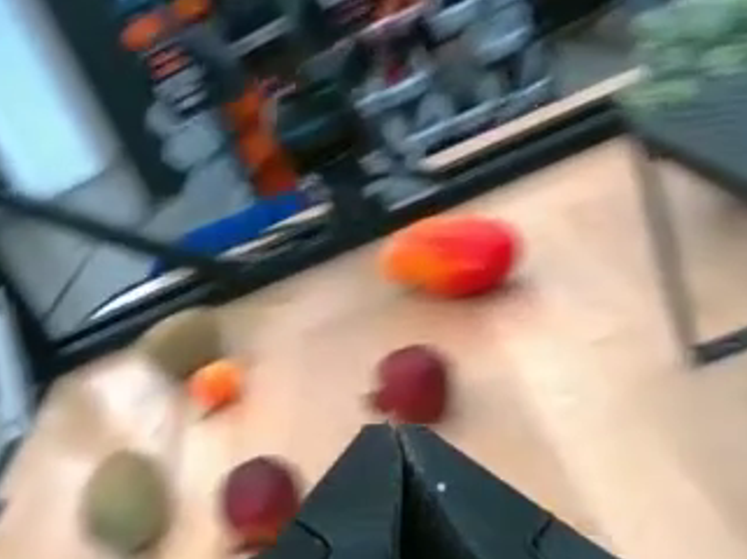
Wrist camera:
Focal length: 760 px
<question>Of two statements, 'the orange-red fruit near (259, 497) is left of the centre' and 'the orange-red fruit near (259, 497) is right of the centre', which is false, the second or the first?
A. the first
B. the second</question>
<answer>B</answer>
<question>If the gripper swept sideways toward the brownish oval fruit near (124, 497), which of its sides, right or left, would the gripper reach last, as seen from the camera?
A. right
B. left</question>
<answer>B</answer>
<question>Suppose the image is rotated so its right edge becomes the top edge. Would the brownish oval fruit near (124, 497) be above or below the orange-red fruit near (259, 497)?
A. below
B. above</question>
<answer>A</answer>
